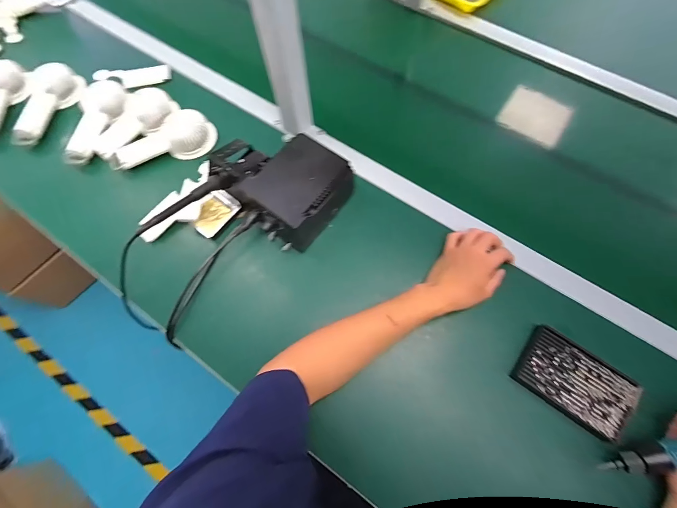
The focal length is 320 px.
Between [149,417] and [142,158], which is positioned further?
[149,417]

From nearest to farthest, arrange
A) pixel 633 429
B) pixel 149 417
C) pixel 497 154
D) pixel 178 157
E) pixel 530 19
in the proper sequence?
pixel 633 429 < pixel 178 157 < pixel 497 154 < pixel 149 417 < pixel 530 19

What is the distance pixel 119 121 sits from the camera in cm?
58.9

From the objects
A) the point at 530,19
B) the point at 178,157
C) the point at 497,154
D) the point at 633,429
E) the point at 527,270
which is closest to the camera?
the point at 633,429

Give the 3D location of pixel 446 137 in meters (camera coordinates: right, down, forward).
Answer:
(0.370, -0.397, 1.084)

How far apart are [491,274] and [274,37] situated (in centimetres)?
44.3

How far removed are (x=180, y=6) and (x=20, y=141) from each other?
80.4cm

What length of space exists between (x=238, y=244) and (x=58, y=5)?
75.7 cm

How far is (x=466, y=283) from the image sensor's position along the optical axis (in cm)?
45.1

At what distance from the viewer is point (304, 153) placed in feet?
1.567

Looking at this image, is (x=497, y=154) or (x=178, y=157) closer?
(x=178, y=157)

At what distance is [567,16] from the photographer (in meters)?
1.583

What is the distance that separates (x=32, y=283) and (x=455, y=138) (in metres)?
1.562

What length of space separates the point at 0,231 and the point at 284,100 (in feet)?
3.753

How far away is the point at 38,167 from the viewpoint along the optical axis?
1.923 feet

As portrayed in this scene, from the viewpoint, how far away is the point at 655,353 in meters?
0.472

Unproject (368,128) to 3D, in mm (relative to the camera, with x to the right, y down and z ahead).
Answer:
(98, -411, 1036)

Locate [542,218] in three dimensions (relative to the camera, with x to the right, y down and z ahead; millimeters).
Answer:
(591, -104, 923)

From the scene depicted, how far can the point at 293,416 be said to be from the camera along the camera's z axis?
1.122 ft

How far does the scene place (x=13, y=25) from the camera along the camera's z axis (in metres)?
0.702

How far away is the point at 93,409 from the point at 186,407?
0.308 metres

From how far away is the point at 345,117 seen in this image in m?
1.001

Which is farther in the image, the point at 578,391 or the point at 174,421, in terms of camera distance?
the point at 174,421
